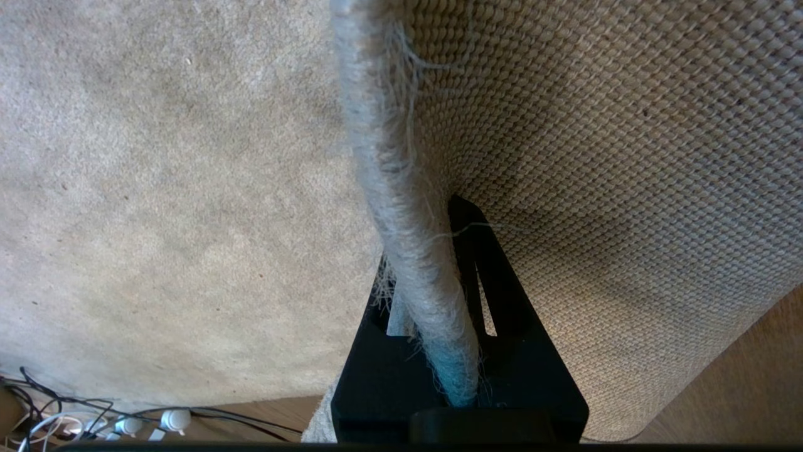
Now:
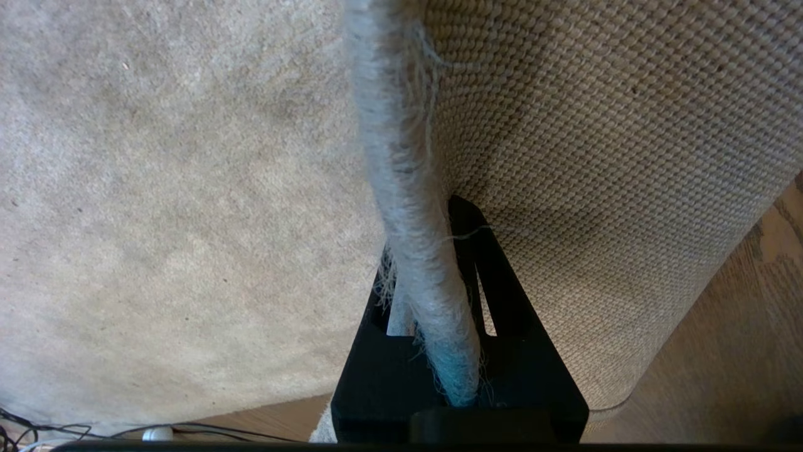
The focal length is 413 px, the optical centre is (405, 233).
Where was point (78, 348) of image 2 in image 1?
[108, 328]
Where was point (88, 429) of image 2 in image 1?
[110, 405]
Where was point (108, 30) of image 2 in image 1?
[175, 25]
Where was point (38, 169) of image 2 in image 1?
[90, 156]
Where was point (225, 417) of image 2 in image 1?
[244, 406]
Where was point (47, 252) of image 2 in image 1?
[89, 235]
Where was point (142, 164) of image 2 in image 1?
[193, 157]
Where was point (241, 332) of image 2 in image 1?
[270, 326]
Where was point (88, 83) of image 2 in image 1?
[150, 75]
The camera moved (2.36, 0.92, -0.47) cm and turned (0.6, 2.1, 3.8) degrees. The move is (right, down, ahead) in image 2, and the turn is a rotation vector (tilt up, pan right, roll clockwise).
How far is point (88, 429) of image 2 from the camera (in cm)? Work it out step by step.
Match in image 1: (110, 405)
Lens distortion: small
Without the rotation = (110, 405) rotated by (-0.6, -2.1, -3.8) degrees = (98, 435)
Parallax in x = 98 - 88 = 10 px
Pixels from centre = 98 - 405 = -307 px
Depth = (focal length · move right - pixels from centre · move ahead) / parallax = (413 · 2.36 - (-307) · (-0.47)) / 10 = (974.68 - 144.29) / 10 = 830.39 / 10 = 83.0 cm
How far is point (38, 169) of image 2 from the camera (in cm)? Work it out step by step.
Match in image 1: (90, 156)
Lens distortion: too large to triangulate
Estimated depth ≈ 31.7 cm
